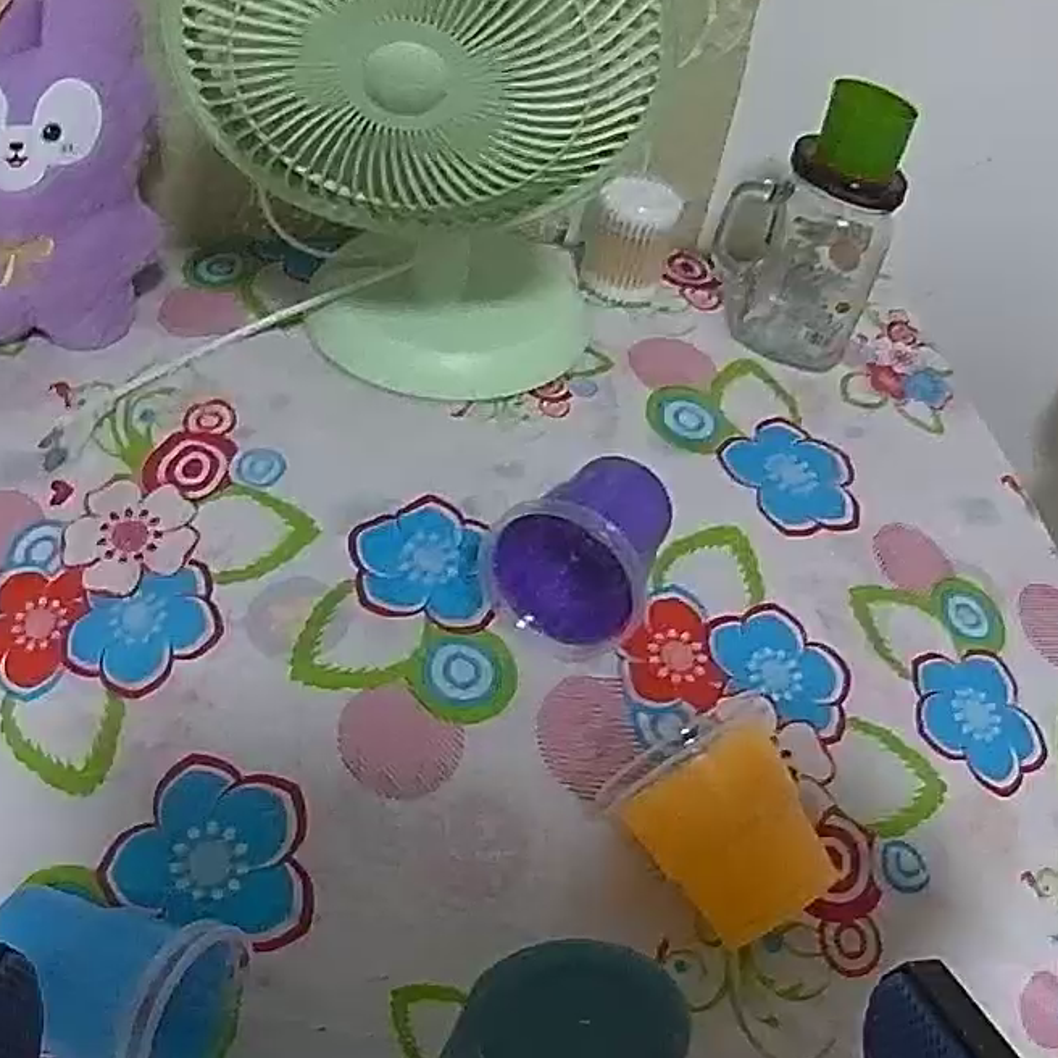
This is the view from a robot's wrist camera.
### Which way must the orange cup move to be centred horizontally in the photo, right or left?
Left.

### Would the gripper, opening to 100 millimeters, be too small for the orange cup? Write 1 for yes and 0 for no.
0

